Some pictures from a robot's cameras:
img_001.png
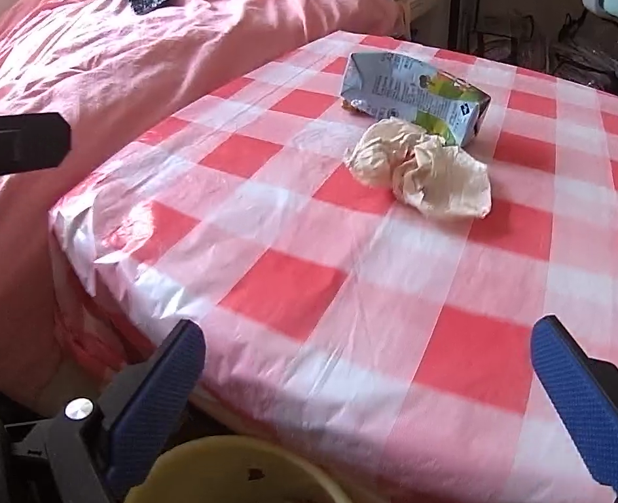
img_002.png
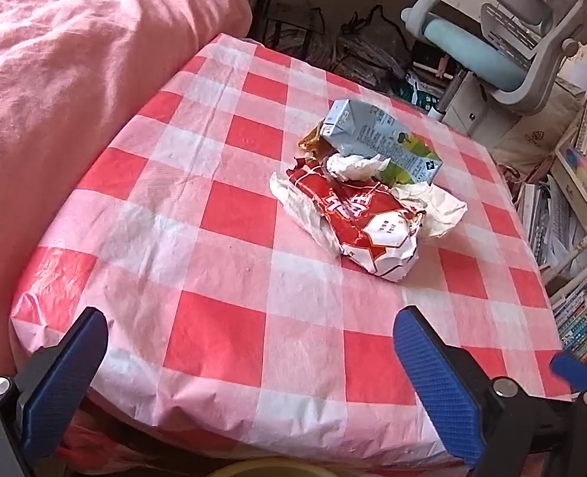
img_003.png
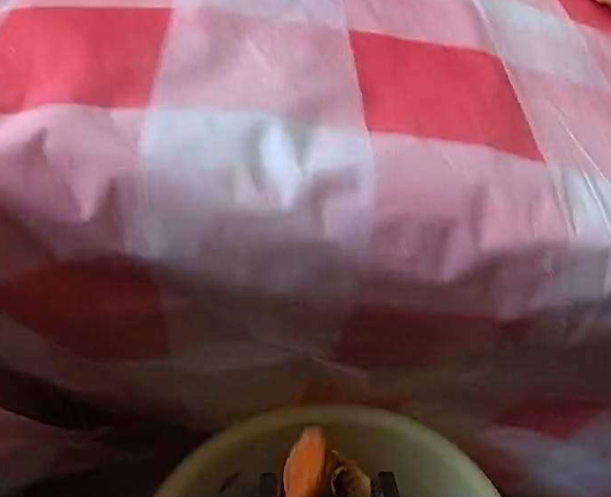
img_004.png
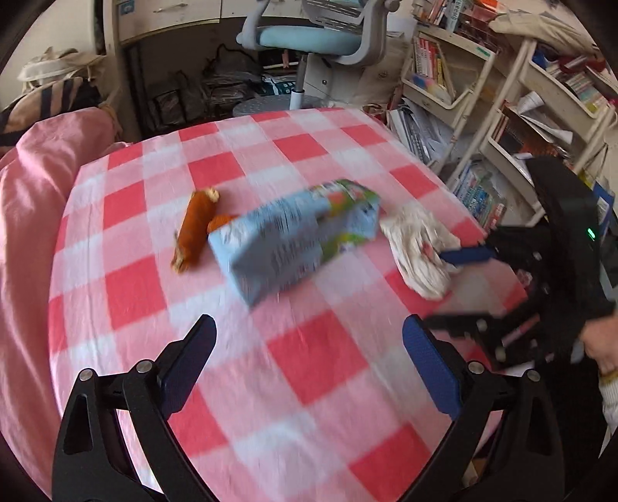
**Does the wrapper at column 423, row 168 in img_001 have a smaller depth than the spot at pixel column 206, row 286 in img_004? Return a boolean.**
false

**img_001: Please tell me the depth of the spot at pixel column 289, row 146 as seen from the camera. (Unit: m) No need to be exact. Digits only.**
0.34

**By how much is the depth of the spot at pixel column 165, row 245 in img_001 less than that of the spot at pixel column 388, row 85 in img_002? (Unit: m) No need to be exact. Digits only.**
1.24

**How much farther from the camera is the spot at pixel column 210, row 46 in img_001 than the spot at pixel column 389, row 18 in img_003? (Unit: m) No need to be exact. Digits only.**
0.27

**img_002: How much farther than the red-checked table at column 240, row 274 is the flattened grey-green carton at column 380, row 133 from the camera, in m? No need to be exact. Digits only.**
0.10

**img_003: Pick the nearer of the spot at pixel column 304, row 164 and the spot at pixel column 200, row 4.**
spot at pixel column 304, row 164

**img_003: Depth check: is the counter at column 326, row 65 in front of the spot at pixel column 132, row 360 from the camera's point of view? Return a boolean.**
true

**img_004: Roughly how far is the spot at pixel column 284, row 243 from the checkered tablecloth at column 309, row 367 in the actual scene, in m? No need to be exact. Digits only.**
0.09

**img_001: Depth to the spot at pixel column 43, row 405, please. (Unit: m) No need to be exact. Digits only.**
0.34

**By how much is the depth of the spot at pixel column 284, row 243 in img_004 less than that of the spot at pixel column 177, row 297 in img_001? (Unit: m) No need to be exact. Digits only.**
0.08

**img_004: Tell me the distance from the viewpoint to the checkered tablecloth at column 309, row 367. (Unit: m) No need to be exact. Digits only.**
0.15

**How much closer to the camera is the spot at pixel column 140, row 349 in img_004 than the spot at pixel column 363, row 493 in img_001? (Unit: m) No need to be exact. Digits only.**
0.16

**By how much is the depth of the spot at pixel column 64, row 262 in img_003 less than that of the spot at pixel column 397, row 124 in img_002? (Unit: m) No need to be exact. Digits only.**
0.20

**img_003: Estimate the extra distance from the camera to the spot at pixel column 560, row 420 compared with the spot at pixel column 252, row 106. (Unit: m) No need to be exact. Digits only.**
0.14

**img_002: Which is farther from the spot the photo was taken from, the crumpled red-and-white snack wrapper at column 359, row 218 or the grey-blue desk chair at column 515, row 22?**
grey-blue desk chair

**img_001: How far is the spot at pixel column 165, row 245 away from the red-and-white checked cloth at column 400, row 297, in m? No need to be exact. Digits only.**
0.15

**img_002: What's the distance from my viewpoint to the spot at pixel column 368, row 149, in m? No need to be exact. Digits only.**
0.35

